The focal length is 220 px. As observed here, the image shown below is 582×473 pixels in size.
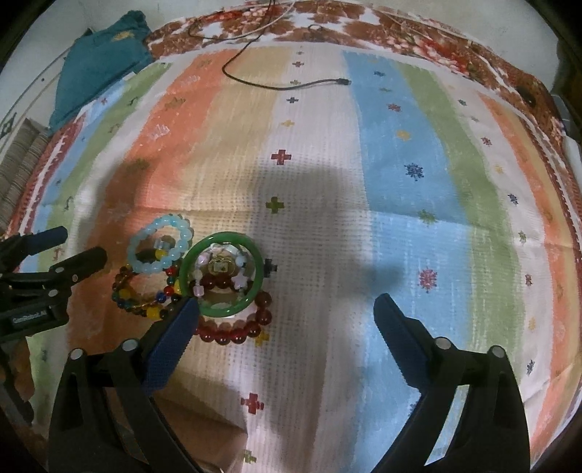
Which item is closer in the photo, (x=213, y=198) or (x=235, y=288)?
(x=235, y=288)

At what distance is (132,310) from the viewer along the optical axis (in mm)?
159

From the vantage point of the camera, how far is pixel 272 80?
0.283m

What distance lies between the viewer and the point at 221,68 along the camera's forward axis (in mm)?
309

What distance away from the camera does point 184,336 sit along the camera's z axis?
0.088 metres

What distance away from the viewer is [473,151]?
0.228 m

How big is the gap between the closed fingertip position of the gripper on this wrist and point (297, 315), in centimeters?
4.3

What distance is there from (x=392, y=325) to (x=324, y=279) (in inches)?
3.48

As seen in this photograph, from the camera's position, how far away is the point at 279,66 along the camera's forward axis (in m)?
0.300

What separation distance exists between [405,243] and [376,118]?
0.558 feet

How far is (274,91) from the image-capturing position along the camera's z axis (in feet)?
0.891

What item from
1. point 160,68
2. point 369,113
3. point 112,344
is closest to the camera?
point 112,344

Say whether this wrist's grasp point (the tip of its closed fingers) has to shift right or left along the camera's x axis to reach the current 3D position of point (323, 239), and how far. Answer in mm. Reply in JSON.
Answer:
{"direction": "right", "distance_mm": 26}

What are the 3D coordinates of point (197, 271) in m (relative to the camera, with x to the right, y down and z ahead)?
(-0.079, 0.028, 0.179)

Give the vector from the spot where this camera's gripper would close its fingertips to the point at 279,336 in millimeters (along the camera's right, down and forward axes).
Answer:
(-9, 38, 31)

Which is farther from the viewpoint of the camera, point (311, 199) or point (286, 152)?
point (286, 152)

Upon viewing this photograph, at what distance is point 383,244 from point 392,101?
232 millimetres

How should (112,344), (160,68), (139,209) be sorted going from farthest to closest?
1. (160,68)
2. (139,209)
3. (112,344)

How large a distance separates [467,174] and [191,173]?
0.333m

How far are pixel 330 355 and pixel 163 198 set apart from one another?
22.2 cm

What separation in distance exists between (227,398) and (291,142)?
0.835 ft

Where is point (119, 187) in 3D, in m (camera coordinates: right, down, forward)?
(-0.219, -0.066, 0.220)

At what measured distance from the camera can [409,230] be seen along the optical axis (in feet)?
0.597

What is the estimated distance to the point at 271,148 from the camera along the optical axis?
0.226 metres

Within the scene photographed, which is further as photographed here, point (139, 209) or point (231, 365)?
point (139, 209)

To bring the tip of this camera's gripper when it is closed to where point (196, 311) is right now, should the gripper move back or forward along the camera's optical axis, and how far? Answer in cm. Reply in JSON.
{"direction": "back", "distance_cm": 2.5}

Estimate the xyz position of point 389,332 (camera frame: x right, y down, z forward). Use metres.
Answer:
(0.046, 0.044, 0.090)
